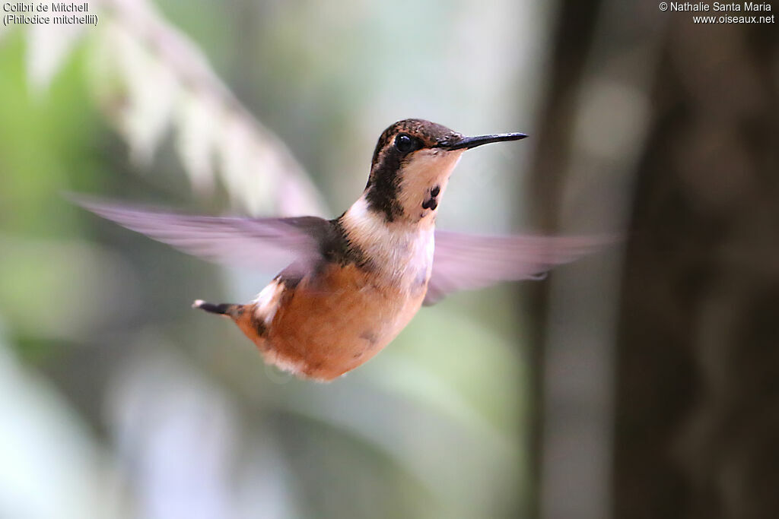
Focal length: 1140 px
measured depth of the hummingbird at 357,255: 15.9 centimetres
